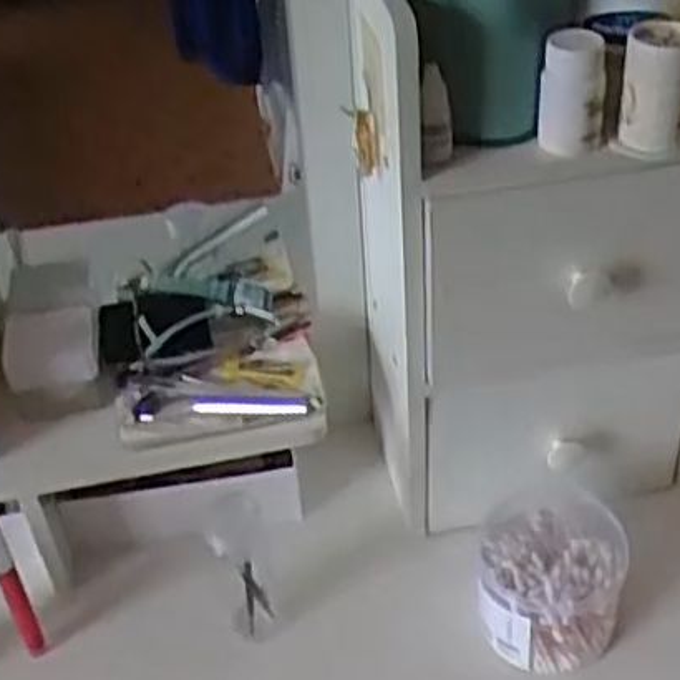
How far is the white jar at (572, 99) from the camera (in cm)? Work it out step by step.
Edge pixels: (576, 27), (568, 156)
True size ≈ 7.3 cm
Size in the image = √((576 - 568)² + (156 - 27)²) = 129 px
Focal length ≈ 1030 px
Depth = focal length · true size / size in the image = 1030 · 7.3 / 129 = 58.3 cm
